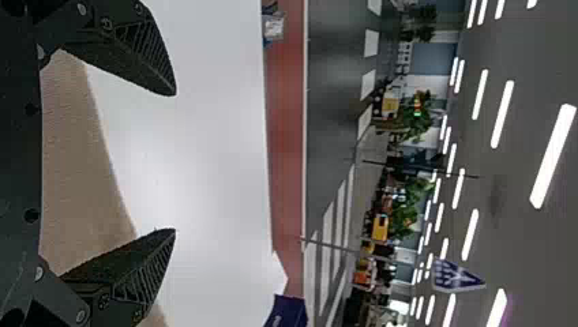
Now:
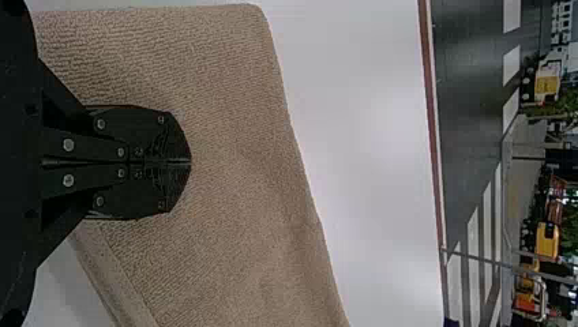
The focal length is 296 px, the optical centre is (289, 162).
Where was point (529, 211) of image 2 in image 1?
[371, 205]
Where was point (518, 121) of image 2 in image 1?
[369, 131]
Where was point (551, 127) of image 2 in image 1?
[391, 138]
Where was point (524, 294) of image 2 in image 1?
[361, 271]
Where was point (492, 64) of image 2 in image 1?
[353, 81]
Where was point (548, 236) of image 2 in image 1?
[381, 224]
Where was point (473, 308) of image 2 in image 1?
[323, 286]
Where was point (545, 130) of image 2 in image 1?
[387, 140]
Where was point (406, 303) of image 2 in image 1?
[236, 289]
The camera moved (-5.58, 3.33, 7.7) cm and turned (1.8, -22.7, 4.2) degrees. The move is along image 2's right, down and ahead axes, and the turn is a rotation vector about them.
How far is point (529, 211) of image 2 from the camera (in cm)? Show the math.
In image 1: (371, 205)
Lens distortion: small
With the camera's turn undone = (371, 205) rotated by (-1.8, 22.7, -4.2) degrees = (527, 213)
Parallax in x = 527 - 529 = -2 px, too small to triangulate
Depth ≈ 847.8 cm
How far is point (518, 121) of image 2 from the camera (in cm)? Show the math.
In image 1: (369, 131)
Lens distortion: small
With the camera's turn undone = (369, 131) rotated by (-1.8, 22.7, -4.2) degrees = (515, 123)
Parallax in x = 515 - 518 = -3 px, too small to triangulate
Depth ≈ 670.6 cm
